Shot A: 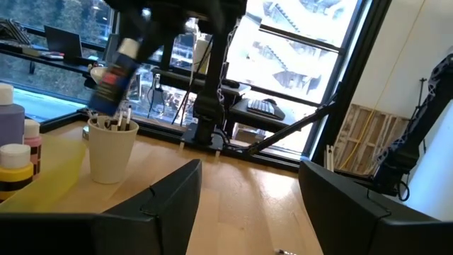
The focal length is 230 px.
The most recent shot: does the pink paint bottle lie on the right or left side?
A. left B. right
A. left
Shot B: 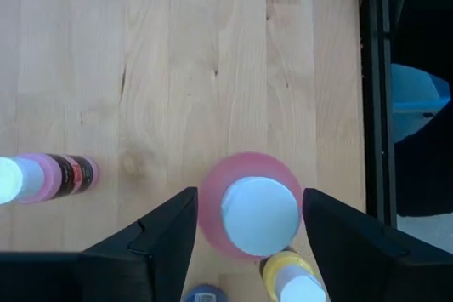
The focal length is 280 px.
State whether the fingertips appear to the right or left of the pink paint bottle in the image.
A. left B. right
B. right
